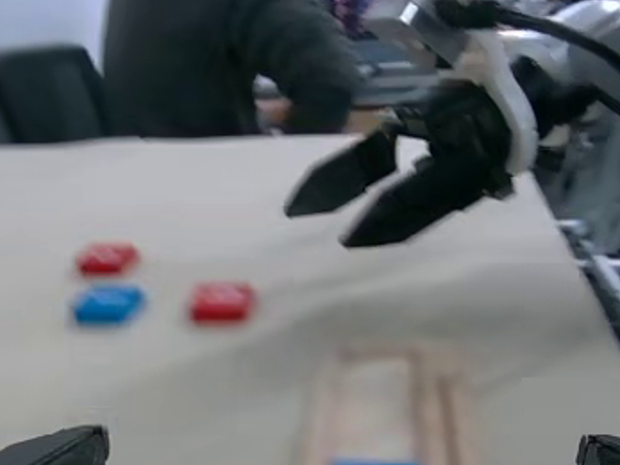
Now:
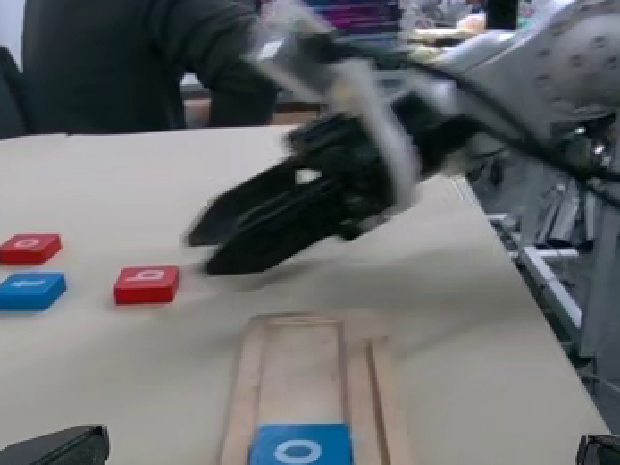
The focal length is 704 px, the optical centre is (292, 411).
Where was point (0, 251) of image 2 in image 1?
[77, 259]
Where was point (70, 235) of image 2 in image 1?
[146, 245]
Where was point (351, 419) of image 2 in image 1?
[425, 460]
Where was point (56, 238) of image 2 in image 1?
[132, 249]
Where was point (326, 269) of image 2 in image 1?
[397, 292]
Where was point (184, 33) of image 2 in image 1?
[265, 37]
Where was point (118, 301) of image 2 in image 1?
[193, 320]
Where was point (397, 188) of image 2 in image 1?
moved
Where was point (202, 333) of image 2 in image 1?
[275, 357]
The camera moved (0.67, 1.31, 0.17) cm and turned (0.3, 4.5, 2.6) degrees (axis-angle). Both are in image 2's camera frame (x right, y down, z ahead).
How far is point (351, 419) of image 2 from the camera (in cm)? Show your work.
Match in image 1: (425, 460)
Lens distortion: small
With the camera's turn undone = (425, 460) rotated by (-0.3, -4.5, -2.6) degrees = (371, 458)
Shift in y = 458 - 419 = 39 px
Pixels from centre = 458 - 411 = 47 px
Depth = (focal length · move down - pixels from centre · move ahead) / shift = (704 · 1.31 - 47 · 0.17) / 39 = (922.24 - 7.99) / 39 = 914.25 / 39 = 23.4 cm
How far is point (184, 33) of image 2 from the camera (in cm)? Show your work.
Match in image 1: (265, 37)
Lens distortion: too large to triangulate
Estimated depth ≈ 91.9 cm
